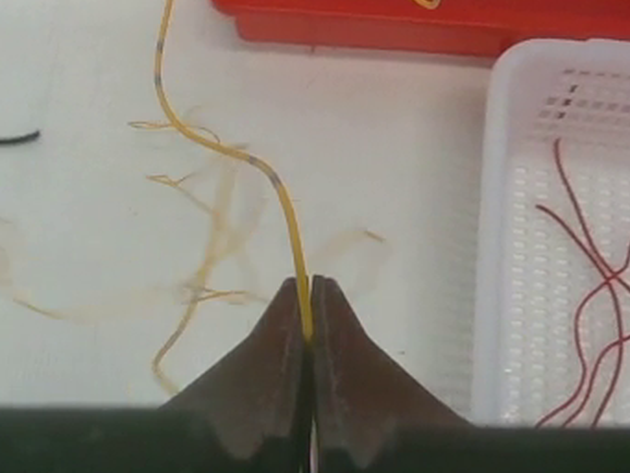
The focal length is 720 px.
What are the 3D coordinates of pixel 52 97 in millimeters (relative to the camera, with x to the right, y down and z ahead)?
(-199, -106, 540)

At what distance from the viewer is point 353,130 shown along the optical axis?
53.8 cm

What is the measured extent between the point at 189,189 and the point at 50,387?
16.5 centimetres

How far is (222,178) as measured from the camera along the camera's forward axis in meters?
0.526

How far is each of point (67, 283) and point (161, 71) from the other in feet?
0.573

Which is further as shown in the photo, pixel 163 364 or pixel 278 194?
pixel 278 194

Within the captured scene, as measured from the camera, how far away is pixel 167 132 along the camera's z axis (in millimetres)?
534

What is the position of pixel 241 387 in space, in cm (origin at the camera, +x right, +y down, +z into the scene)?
(-0.9, 1.8, 8.8)

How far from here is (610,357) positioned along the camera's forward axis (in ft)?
1.615

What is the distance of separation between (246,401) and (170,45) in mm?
510

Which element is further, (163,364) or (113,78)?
(113,78)

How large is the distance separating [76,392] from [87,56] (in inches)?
9.94

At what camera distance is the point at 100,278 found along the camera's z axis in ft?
1.657

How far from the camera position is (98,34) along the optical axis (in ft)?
1.818

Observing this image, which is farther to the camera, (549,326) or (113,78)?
(113,78)

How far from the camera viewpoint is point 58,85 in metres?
0.542

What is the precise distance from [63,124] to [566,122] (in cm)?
36.5

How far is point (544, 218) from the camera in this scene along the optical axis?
517mm

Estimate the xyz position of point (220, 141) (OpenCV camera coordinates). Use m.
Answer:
(-0.070, -0.071, 0.534)

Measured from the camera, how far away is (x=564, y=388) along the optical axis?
487 millimetres

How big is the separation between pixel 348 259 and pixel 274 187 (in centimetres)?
7.5
